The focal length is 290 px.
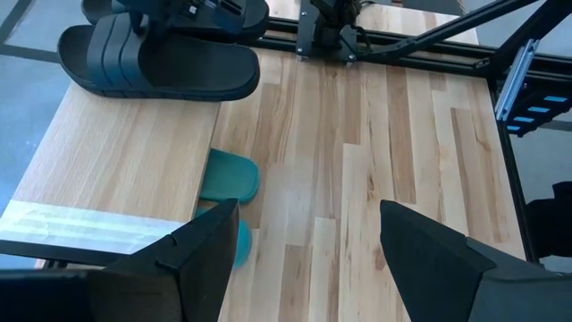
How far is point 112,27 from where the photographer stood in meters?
0.35

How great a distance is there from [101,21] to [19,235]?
10.28 inches

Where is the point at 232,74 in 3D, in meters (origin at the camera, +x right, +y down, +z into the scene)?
(-0.071, -0.114, 0.372)

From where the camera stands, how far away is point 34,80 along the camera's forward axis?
146.9 cm

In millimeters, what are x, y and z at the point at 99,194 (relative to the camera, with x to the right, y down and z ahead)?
(-213, 35, 325)

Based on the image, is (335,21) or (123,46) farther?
(335,21)

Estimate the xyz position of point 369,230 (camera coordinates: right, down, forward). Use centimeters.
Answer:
(13.5, 11.1, 48.1)

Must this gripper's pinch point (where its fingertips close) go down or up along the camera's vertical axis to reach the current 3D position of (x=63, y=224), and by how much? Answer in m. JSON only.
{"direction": "down", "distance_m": 0.046}

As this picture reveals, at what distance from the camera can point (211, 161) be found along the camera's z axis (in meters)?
0.48

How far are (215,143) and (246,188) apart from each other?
113 millimetres

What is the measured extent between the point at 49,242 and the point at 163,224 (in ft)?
0.38

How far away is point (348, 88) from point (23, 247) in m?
0.55

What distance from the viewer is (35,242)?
30.0 cm

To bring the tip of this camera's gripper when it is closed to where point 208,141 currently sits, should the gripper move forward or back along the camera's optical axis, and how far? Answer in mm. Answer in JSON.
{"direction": "forward", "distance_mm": 251}

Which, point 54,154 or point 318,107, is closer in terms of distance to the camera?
point 54,154

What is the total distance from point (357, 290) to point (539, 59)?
649 mm

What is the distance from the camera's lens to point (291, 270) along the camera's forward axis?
1.464ft

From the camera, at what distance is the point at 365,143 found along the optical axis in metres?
0.55

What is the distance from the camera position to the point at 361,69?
61.6 centimetres

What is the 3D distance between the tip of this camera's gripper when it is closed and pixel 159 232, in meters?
0.26

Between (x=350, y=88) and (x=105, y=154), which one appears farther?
(x=350, y=88)

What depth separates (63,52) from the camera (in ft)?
1.16

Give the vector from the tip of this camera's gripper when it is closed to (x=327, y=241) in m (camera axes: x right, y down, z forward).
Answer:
(0.054, 0.108, 0.358)

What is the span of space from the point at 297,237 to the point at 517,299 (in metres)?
0.43

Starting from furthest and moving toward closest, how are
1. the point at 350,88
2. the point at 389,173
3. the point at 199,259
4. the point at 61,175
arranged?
the point at 350,88 → the point at 389,173 → the point at 61,175 → the point at 199,259

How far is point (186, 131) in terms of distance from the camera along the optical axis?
0.36 m

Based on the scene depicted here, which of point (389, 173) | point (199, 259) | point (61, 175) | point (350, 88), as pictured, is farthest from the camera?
point (350, 88)
